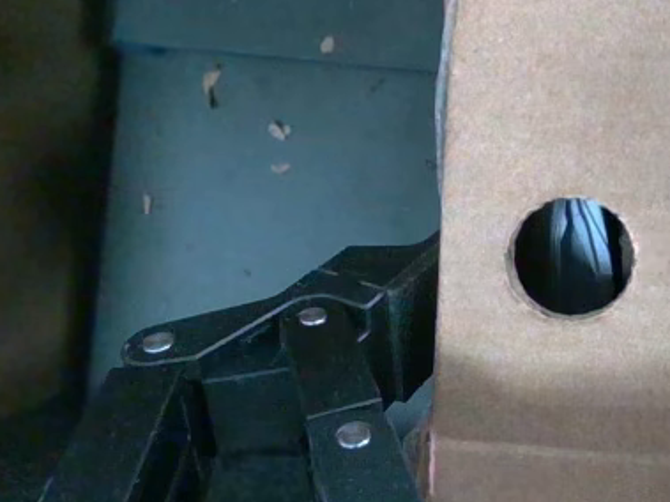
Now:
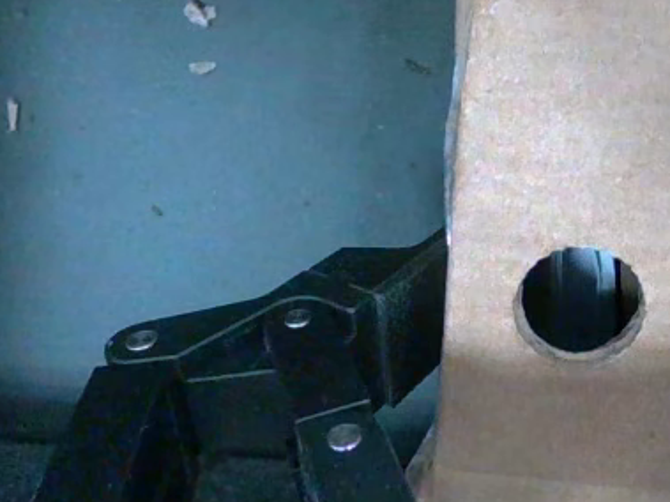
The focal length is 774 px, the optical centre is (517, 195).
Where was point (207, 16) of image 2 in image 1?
[285, 133]
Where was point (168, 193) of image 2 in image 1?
[254, 259]
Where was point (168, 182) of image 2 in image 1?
[254, 251]
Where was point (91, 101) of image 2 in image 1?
[201, 194]
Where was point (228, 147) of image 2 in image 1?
[297, 225]
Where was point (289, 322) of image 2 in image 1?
on the gripper
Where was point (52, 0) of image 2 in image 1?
[177, 124]
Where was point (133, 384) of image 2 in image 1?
on the gripper
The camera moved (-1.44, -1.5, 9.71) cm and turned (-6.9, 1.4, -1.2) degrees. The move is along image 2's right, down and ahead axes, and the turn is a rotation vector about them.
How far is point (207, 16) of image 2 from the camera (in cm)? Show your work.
Match in image 1: (285, 133)
Lens distortion: small
Corrected for the turn = (285, 133) rotated by (6.9, -1.4, 1.2) degrees = (262, 32)
Disparity in x = 262 - 207 = 55 px
Pixels from centre = 262 - 517 = -255 px
Depth = (focal length * move right - pixels from centre * move ahead) / disparity = (774 * (-1.44) - (-255) * 9.71) / 55 = (-1114.56 - (-2476.05)) / 55 = 1361.49 / 55 = 24.8 cm
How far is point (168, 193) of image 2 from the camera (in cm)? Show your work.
Match in image 1: (254, 259)
Lens distortion: small
Corrected for the turn = (254, 259) rotated by (6.9, -1.4, 1.2) degrees = (233, 160)
Disparity in x = 233 - 168 = 65 px
Pixels from centre = 233 - 517 = -284 px
Depth = (focal length * move right - pixels from centre * move ahead) / disparity = (774 * (-1.44) - (-284) * 9.71) / 65 = (-1114.56 - (-2757.64)) / 65 = 1643.08 / 65 = 25.3 cm
